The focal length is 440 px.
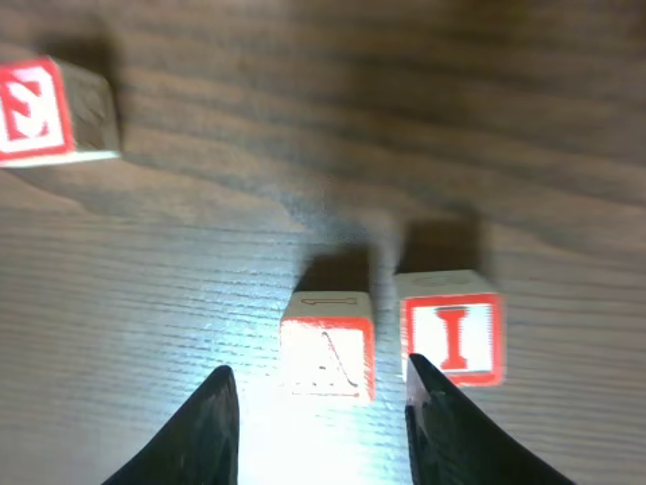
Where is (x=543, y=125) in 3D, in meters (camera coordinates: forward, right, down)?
(0.154, 0.077, -0.041)

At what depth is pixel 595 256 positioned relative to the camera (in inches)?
6.29

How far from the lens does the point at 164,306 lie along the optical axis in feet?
0.56

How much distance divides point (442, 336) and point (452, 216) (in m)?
0.05

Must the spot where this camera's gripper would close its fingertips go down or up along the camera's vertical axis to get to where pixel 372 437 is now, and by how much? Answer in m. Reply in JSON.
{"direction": "down", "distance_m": 0.044}

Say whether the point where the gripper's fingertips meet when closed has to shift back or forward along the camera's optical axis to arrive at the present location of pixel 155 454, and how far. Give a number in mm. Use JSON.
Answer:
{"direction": "back", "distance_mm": 36}

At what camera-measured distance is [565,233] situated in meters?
0.16

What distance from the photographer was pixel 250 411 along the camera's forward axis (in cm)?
17.7

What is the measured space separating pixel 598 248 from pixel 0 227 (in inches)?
9.05

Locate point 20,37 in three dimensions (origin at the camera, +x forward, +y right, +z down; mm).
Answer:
(159, -114, -77)

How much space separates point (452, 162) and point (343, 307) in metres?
0.07

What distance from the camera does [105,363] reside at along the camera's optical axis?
177 mm

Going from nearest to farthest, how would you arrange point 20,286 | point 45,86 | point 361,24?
point 45,86, point 361,24, point 20,286

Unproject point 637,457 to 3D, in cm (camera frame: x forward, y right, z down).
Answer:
(17.1, 12.1, 8.3)

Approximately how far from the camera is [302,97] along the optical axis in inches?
6.17

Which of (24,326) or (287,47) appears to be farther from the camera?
(24,326)

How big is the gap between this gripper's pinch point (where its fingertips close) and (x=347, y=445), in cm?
9.6

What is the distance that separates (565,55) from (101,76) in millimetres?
166

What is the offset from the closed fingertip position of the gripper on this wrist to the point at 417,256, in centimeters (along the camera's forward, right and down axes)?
(6.8, 3.8, -2.9)

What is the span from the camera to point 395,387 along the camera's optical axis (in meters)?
0.17

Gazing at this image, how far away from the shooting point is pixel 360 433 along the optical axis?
0.18 metres

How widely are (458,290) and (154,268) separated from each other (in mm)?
114

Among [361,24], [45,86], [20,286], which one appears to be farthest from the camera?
[20,286]

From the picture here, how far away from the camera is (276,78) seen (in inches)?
6.15

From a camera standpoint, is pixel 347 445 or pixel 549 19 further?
pixel 347 445

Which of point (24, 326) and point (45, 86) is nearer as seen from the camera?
point (45, 86)

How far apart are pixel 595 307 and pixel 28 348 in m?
0.23
